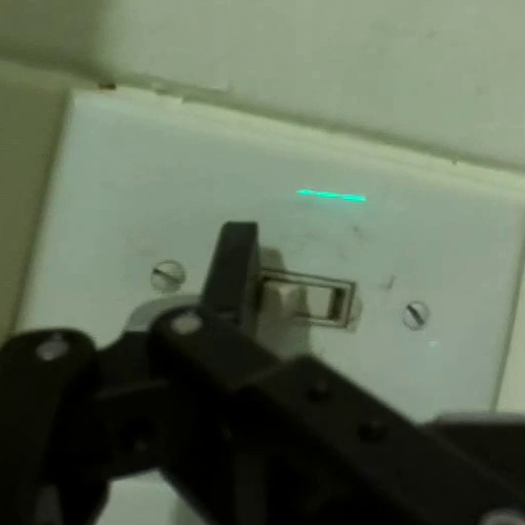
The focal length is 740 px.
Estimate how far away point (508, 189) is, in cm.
19.1
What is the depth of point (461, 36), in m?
0.19
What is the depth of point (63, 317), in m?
0.15
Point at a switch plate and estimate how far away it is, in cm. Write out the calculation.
Location: (381, 222)
Edges: (46, 201), (514, 309)
Size in the image = sqrt((514 - 46)**2 + (309 - 201)**2) = 480 px
Actual size ~ 11.6 cm
Depth = focal length * actual size / size in the image = 740 * 11.6 / 480 = 17.9 cm
